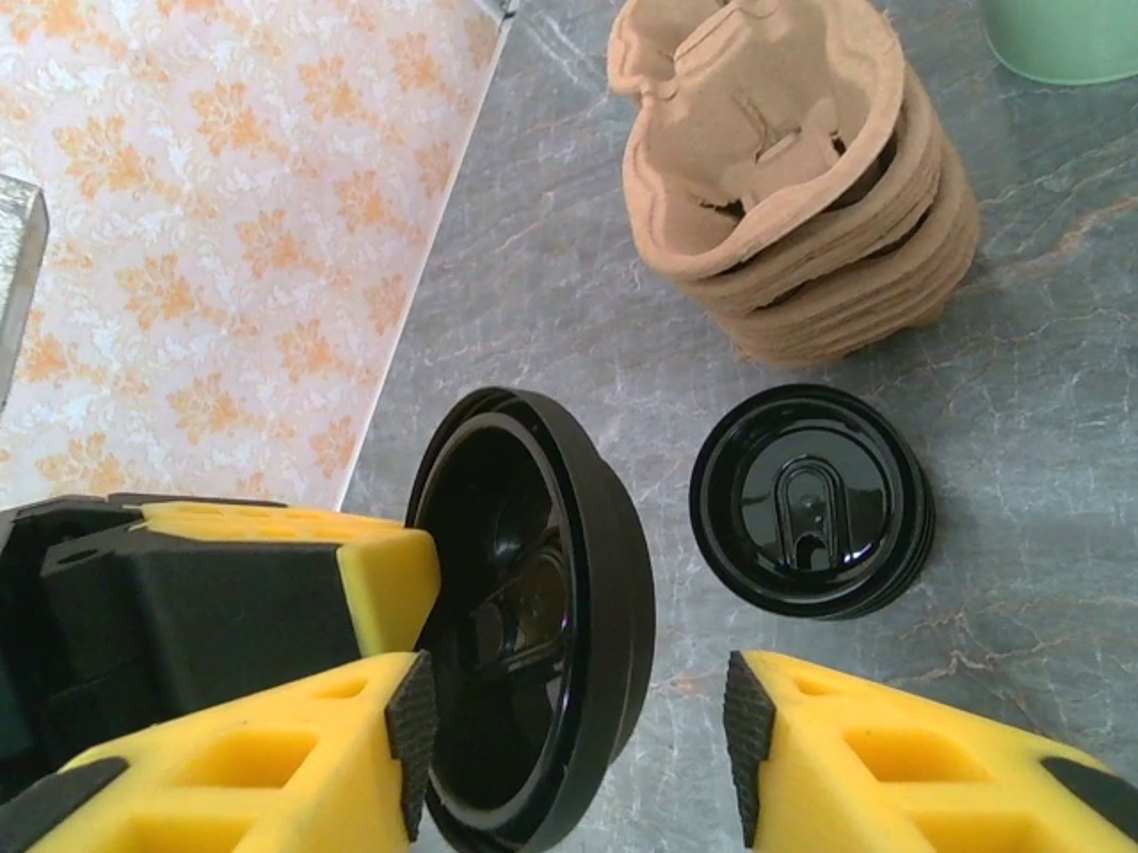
Measured across, the black lid at 811,496 comes to 9.3 centimetres.
